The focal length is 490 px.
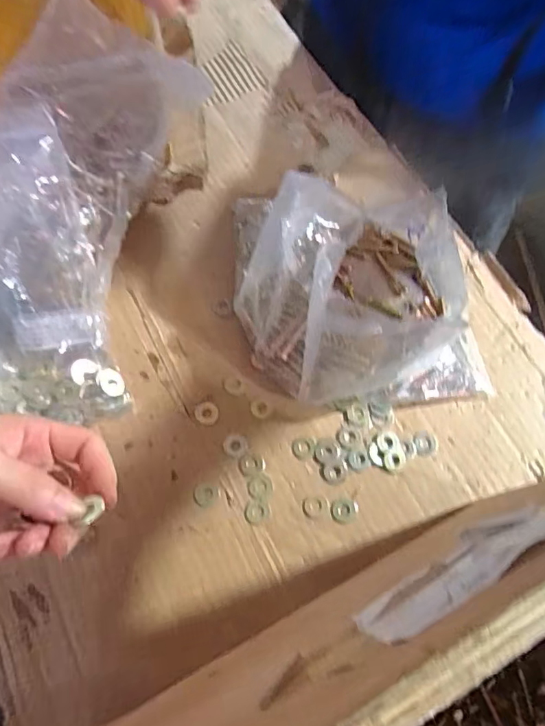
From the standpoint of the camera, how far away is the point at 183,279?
1.513ft

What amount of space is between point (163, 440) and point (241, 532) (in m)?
0.097

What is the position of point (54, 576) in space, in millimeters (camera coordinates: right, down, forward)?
(-159, 156, 355)

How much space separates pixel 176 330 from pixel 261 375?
0.089 meters

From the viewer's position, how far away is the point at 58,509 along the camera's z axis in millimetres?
248

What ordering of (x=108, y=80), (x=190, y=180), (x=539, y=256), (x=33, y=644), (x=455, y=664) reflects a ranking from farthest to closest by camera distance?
(x=539, y=256) > (x=190, y=180) > (x=108, y=80) > (x=33, y=644) > (x=455, y=664)

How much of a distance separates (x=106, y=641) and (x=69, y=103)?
413 mm

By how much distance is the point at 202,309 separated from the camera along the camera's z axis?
44.9 centimetres

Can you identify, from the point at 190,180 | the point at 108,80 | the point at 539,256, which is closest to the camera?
the point at 108,80

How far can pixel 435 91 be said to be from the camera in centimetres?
52.7

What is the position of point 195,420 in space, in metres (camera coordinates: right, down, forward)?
(-0.065, 0.049, 0.408)

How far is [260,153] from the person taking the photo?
1.747 feet

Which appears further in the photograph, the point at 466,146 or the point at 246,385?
the point at 466,146

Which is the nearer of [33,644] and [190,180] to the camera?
[33,644]

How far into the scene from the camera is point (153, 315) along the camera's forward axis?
44.4cm

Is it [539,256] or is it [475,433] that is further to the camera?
[539,256]

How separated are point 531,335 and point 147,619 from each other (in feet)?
1.357

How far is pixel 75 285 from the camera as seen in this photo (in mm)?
401

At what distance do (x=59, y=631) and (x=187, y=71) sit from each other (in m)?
0.441

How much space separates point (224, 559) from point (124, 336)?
206mm

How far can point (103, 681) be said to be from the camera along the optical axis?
33.0cm

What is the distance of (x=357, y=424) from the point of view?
1.354 feet

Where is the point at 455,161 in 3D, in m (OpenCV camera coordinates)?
(0.207, -0.228, 0.551)
